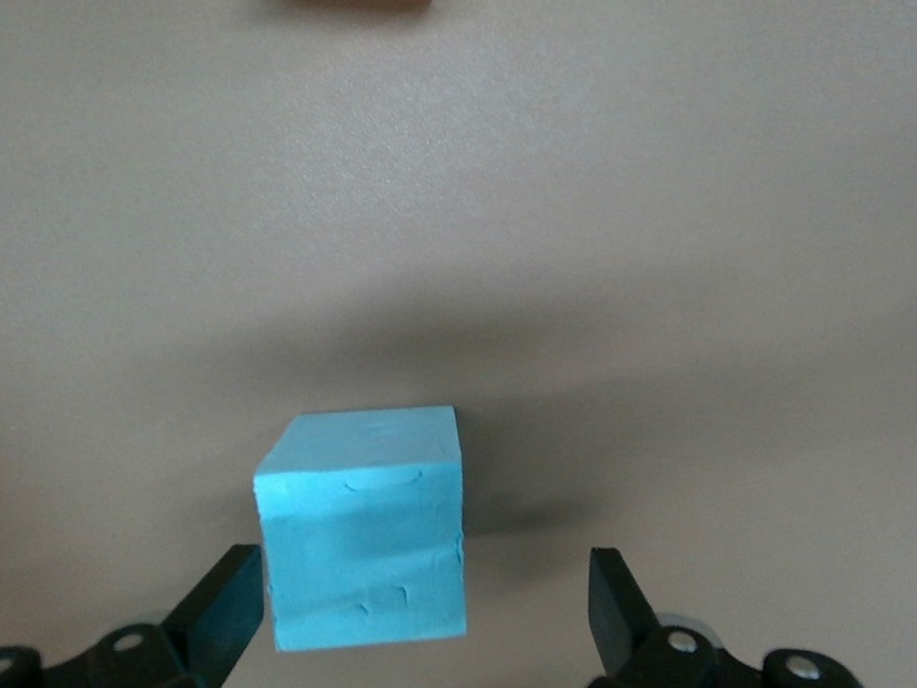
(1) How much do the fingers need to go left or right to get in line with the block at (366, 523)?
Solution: 1.8 cm left.
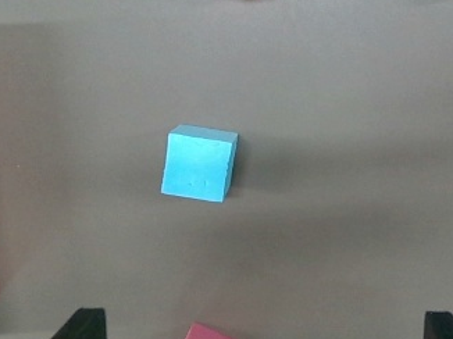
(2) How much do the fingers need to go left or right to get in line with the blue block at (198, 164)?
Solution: 8.9 cm left.
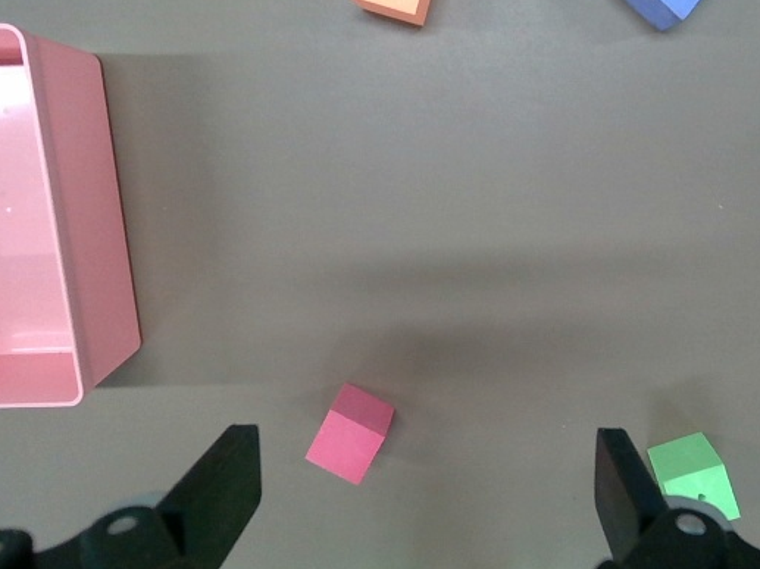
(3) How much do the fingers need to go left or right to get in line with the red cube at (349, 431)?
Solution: 10.2 cm left.
